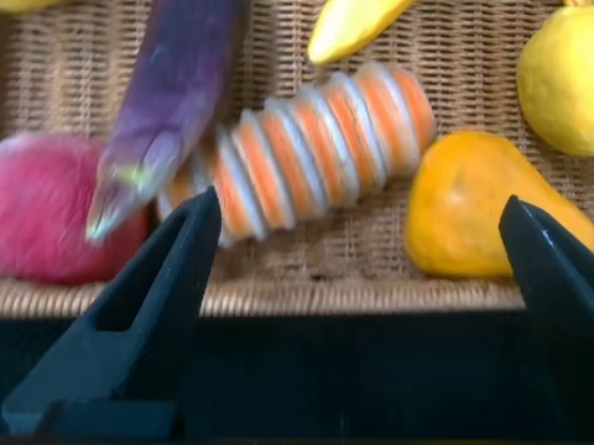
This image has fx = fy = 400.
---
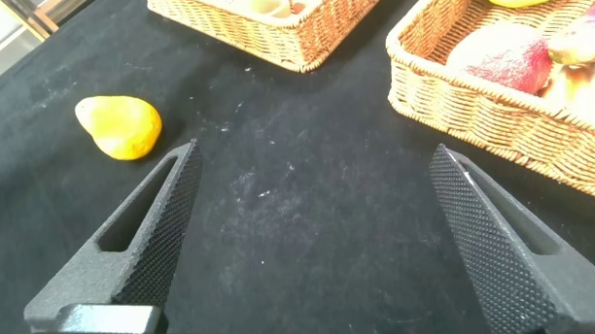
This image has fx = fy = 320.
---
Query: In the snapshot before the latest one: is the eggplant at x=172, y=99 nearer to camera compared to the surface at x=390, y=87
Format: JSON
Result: {"result": true}
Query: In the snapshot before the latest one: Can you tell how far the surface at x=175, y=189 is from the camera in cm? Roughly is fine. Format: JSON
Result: {"result_cm": 19}
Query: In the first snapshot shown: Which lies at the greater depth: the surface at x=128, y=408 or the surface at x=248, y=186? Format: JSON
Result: {"result": "surface at x=248, y=186"}
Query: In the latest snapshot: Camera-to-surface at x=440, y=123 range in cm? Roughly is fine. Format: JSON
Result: {"result_cm": 28}
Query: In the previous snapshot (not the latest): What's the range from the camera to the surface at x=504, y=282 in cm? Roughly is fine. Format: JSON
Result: {"result_cm": 17}
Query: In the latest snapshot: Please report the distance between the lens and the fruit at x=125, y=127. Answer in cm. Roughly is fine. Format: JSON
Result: {"result_cm": 34}
